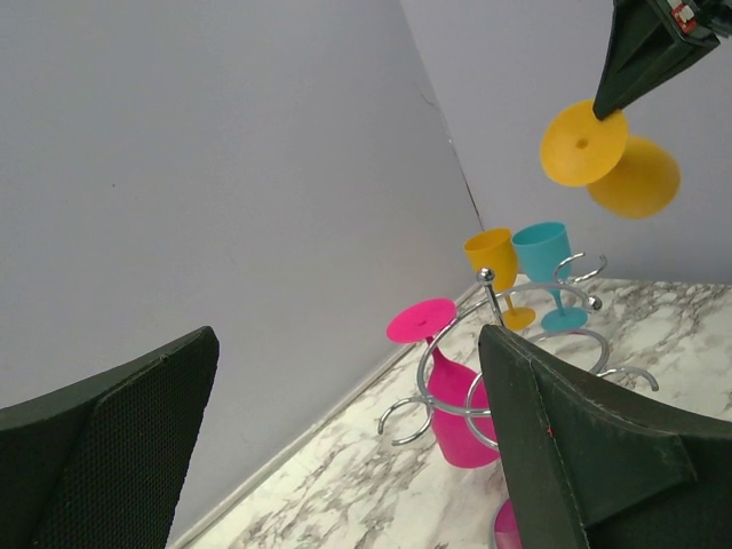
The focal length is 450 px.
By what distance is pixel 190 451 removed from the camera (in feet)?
0.412

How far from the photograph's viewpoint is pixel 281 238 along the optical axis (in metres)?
0.749

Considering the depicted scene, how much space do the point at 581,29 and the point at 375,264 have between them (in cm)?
50.5

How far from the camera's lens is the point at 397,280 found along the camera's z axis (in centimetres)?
89.8

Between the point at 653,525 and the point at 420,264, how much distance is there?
0.870m

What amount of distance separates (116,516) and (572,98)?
2.716ft

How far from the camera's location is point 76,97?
57.2cm

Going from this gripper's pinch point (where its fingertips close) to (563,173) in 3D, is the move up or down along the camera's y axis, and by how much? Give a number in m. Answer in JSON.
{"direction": "up", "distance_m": 0.114}

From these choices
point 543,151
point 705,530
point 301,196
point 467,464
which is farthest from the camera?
point 301,196

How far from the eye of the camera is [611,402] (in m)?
0.083

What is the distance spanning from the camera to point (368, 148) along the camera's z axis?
839mm

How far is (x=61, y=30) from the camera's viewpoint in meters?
0.559

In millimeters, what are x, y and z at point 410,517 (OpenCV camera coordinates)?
(48, 286, 538)

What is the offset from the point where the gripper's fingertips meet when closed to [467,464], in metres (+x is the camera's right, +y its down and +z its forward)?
(0.110, 0.176, 0.322)

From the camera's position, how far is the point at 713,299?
648 millimetres

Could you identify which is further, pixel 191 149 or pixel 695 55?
pixel 191 149

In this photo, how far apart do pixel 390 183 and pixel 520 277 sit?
0.340 metres

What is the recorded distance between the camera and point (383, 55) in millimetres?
849

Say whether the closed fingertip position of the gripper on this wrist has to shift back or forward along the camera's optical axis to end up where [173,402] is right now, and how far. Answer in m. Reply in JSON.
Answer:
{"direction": "back", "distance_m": 0.035}

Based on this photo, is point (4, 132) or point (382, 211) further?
point (382, 211)

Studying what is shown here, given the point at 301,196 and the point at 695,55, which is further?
the point at 301,196

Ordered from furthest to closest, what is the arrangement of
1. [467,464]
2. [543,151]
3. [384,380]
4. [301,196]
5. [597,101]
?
[384,380], [301,196], [467,464], [543,151], [597,101]

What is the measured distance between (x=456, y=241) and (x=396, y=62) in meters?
0.386

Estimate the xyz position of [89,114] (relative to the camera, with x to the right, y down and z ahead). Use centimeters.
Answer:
(-36.8, -21.7, 58.1)

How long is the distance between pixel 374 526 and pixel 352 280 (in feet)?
1.379

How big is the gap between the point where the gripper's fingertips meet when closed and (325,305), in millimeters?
660

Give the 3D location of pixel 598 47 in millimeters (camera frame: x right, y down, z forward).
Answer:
(343, -350, 665)
